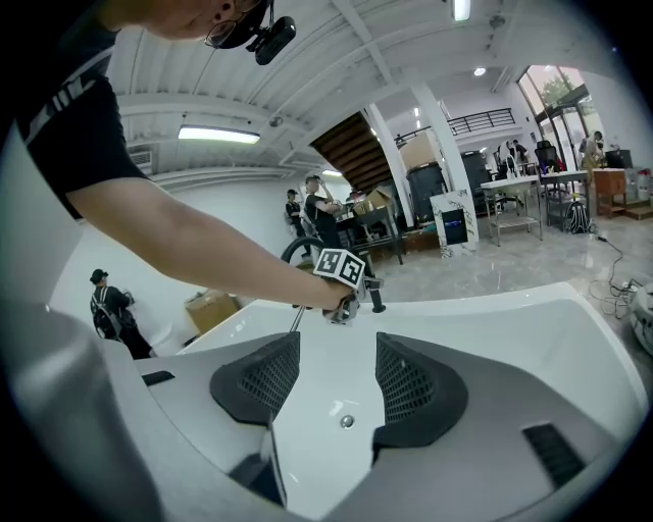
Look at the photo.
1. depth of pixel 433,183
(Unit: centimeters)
204.3 cm, roughly.
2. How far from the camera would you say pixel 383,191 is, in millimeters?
Roughly 2315 mm from the viewpoint.
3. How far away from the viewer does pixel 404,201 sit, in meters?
Depth: 2.404 m.
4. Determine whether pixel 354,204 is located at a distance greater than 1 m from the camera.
yes
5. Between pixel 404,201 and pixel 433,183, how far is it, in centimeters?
It comes to 55.8 cm.
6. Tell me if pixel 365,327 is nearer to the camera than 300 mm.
no
